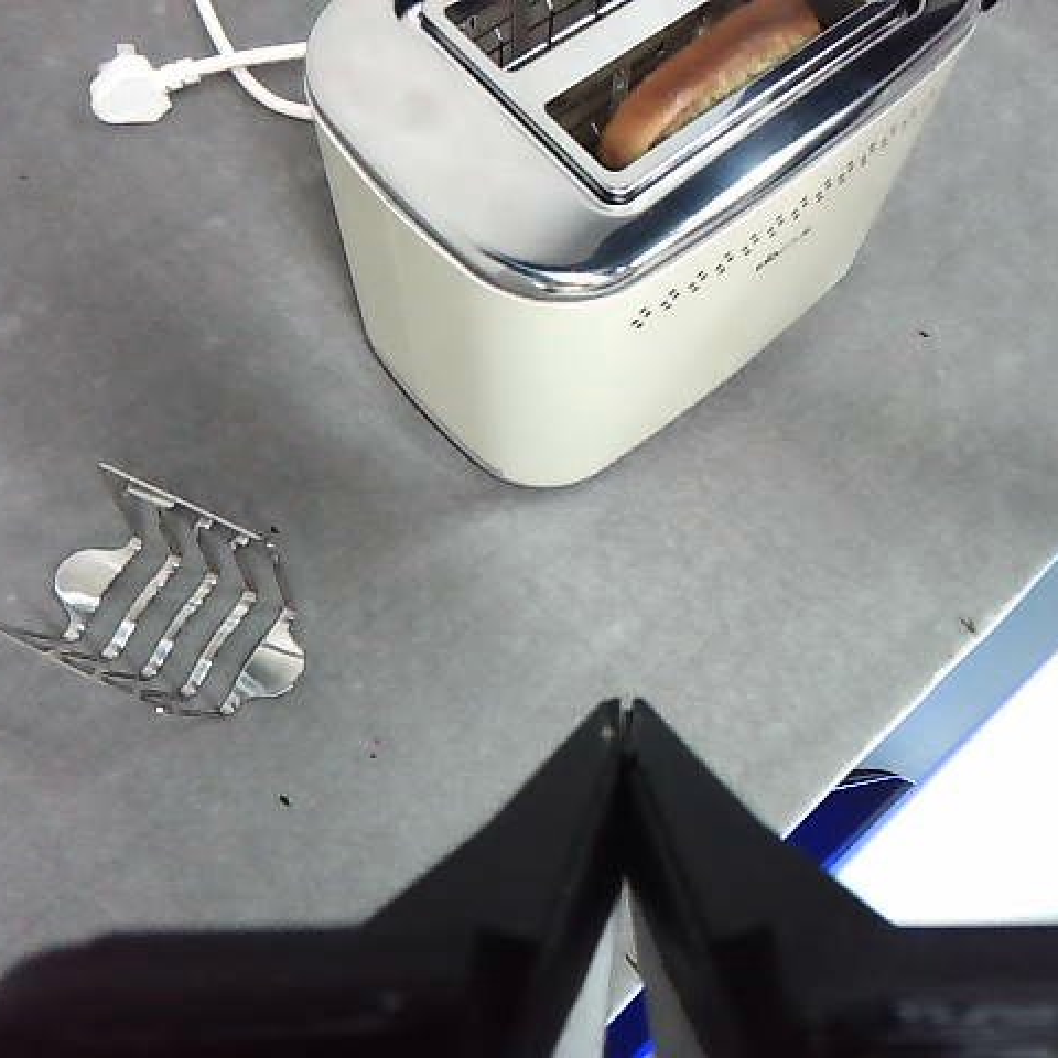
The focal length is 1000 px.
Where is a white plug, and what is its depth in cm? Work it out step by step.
Pixel: (128, 87)
Endpoints: (91, 83), (170, 83)
Apparent span = 170 - 91 = 79 px
Actual span: about 3.9 cm
Distance from the camera = focal length * actual span / apparent span = 1000 * 3.9 / 79 = 49.4 cm
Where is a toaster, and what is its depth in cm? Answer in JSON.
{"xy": [554, 298], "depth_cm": 32.2}
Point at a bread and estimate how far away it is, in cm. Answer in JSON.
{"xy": [646, 126], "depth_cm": 33.7}
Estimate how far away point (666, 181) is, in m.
0.330
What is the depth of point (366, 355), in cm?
50.3
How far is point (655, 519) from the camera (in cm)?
48.7
